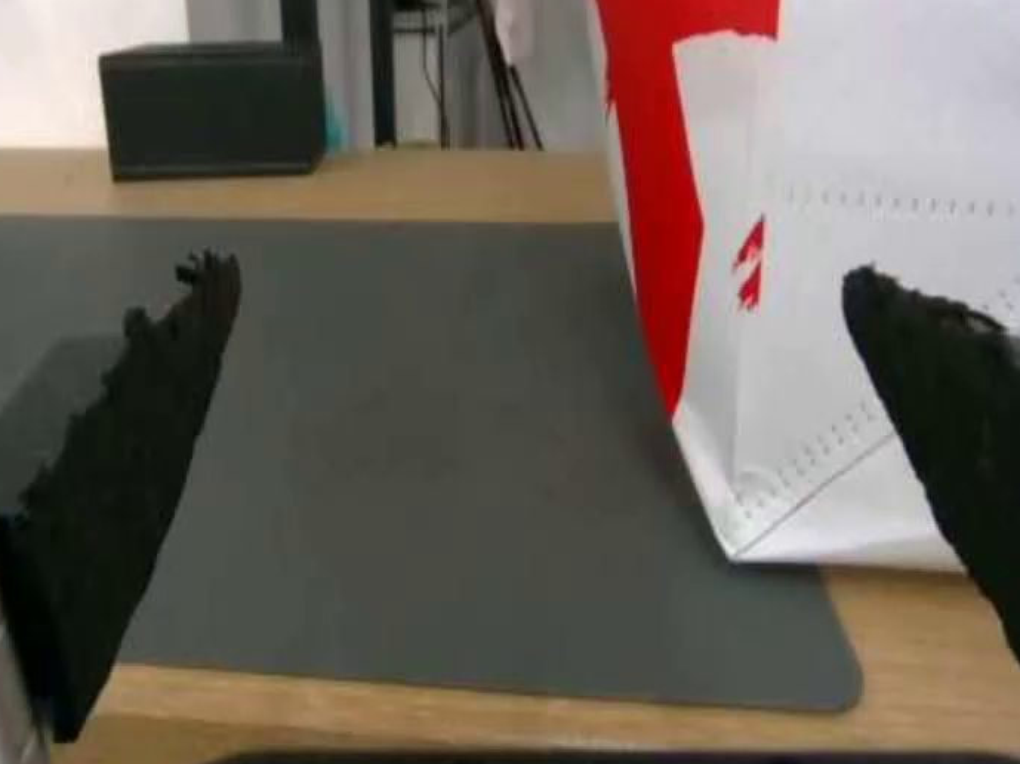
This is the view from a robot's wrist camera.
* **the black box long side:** 0.212 m
